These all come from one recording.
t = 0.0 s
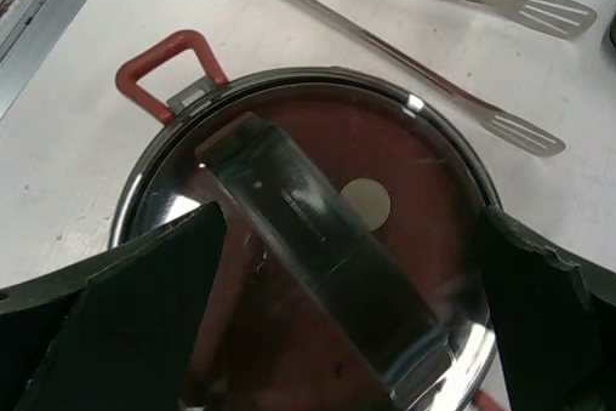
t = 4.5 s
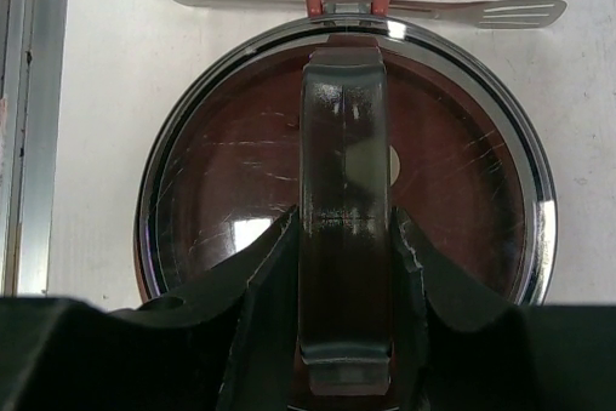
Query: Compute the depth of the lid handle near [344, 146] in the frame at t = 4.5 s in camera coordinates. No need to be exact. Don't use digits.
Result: one hundred twenty-six millimetres
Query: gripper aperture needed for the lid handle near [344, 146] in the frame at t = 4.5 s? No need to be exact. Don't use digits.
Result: twenty-three millimetres
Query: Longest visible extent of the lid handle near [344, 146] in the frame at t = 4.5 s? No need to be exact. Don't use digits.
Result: one hundred two millimetres
